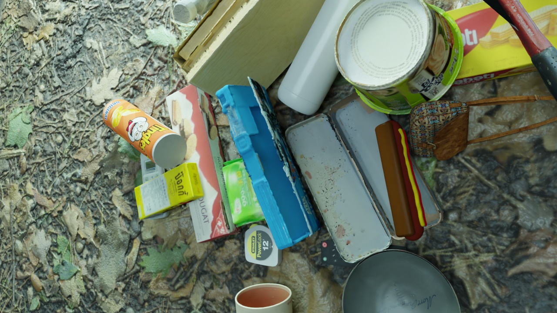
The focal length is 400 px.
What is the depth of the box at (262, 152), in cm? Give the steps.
Opposite edges: (237, 84), (300, 241)
Actual size parallel to the image plane ≈ 24.7 cm
Size in the image = sqrt((300 - 237)^2 + (241 - 84)^2) = 169 px
Depth = focal length * actual size / size in the image = 400 * 24.7 / 169 = 58.5 cm
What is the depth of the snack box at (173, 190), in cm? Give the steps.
Opposite edges: (136, 202), (199, 177)
Actual size parallel to the image plane ≈ 11.8 cm
Size in the image = sqrt((199 - 136)^2 + (202 - 177)^2) = 68 px
Depth = focal length * actual size / size in the image = 400 * 11.8 / 68 = 69.4 cm
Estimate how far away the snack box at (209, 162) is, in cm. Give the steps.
Opposite edges: (186, 87), (218, 238)
Actual size parallel to the image plane ≈ 27.0 cm
Size in the image = sqrt((218 - 186)^2 + (238 - 87)^2) = 154 px
Depth = focal length * actual size / size in the image = 400 * 27.0 / 154 = 70.1 cm
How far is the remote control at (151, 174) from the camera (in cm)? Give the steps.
Opposite edges: (145, 155), (152, 219)
Actual size parallel to the image plane ≈ 12.2 cm
Size in the image = sqrt((152 - 145)^2 + (219 - 155)^2) = 64 px
Depth = focal length * actual size / size in the image = 400 * 12.2 / 64 = 76.2 cm
